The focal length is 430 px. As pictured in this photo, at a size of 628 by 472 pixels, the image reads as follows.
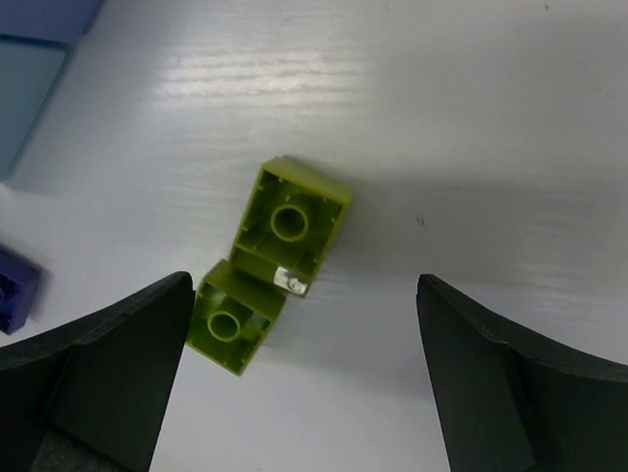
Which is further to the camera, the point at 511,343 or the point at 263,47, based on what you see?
the point at 263,47

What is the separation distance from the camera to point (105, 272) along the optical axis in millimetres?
194

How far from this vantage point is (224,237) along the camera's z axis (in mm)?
177

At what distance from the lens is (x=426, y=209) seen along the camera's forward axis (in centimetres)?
15.9

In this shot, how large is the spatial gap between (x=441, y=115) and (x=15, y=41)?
141mm

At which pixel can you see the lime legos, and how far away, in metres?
[230,328], 0.170 metres

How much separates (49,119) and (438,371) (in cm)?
17.5

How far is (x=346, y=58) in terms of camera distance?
147mm

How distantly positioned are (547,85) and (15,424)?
6.39 inches

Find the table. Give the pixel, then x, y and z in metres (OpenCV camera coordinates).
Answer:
(486,177), at (0.061, -0.021, 0.151)

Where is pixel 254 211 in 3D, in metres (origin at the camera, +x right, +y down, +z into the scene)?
(-0.021, -0.009, 0.151)

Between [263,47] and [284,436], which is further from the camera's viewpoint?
[284,436]

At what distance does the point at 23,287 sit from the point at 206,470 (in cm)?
12.6

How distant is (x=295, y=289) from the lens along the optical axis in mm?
159

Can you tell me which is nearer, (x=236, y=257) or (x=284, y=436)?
(x=236, y=257)

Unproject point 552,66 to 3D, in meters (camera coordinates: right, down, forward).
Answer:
(0.078, -0.055, 0.137)

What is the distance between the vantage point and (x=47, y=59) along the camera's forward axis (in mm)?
153

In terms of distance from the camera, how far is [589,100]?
138 millimetres

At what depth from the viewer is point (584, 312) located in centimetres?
16.0
